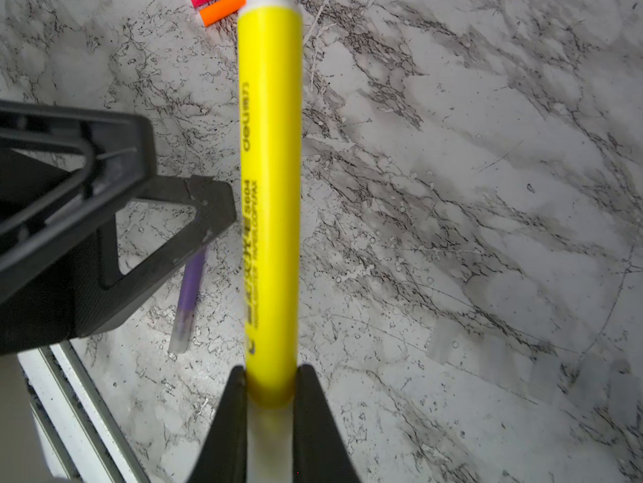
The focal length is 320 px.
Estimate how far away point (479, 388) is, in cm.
27.4
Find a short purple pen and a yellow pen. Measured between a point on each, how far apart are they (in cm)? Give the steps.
Short purple pen: at (180, 334), depth ≈ 28.7 cm
Yellow pen: at (270, 17), depth ≈ 6.7 cm
Difference in the image plane ≈ 16.7 cm
Depth difference = 28.7 - 6.7 = 22.0 cm
Distance = √(difference in the image plane² + depth difference²) = √(16.7² + 22.0²) = 27.6 cm
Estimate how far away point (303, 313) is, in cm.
29.4
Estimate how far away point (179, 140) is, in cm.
33.5
